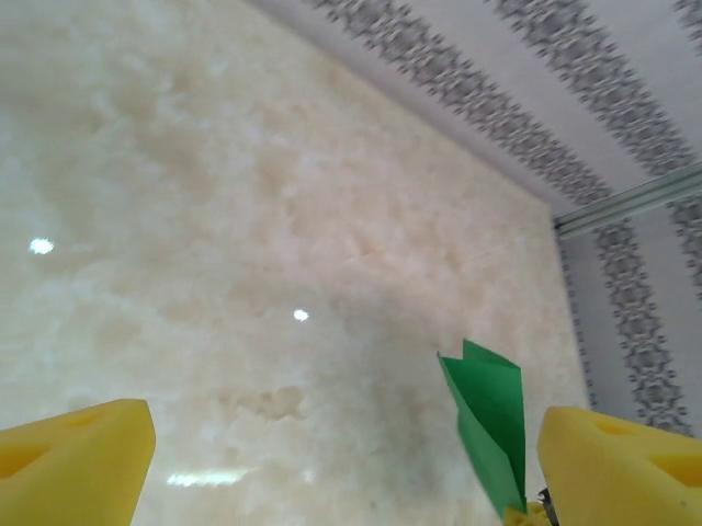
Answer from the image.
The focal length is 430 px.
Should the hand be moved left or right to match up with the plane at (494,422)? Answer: Right.
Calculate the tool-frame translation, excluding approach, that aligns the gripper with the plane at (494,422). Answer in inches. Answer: 4.2 in right and 6.6 in down.
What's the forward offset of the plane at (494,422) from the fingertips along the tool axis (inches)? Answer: 6.4 in.
